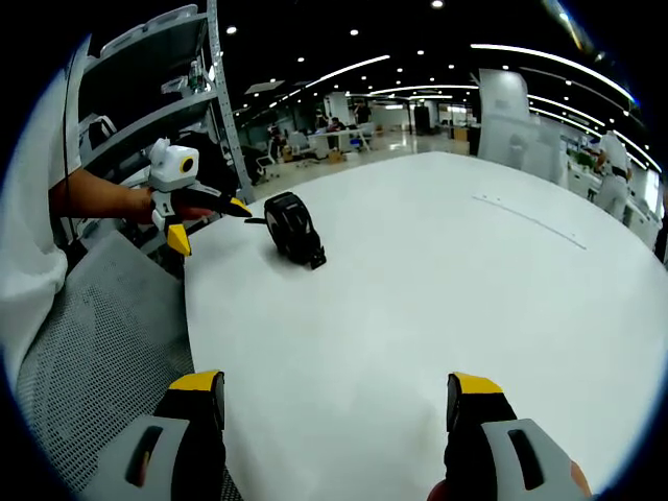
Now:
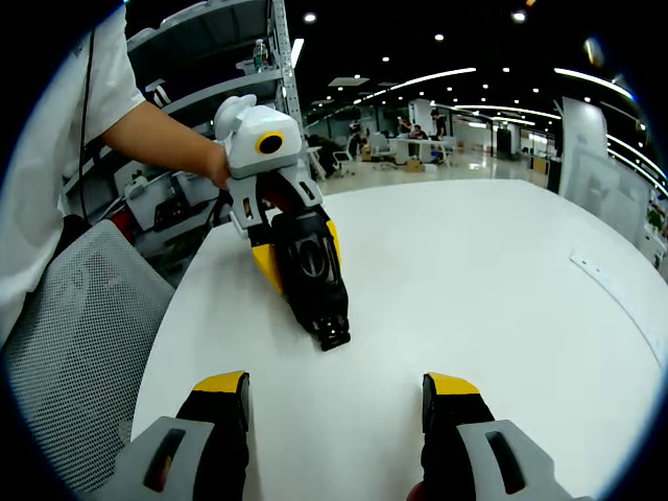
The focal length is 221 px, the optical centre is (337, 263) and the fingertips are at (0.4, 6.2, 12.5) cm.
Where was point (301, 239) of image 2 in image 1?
[286, 208]
